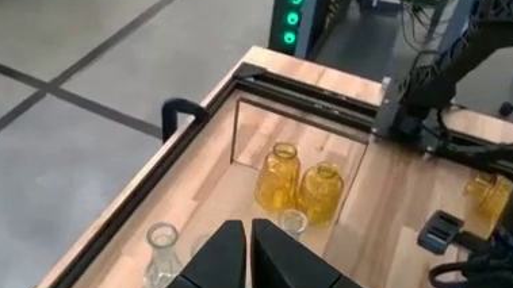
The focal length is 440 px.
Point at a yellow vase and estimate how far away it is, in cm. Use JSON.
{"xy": [279, 173], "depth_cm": 63.4}
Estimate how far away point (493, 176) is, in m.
0.81
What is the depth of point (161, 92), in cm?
238.8
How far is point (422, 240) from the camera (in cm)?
50.6
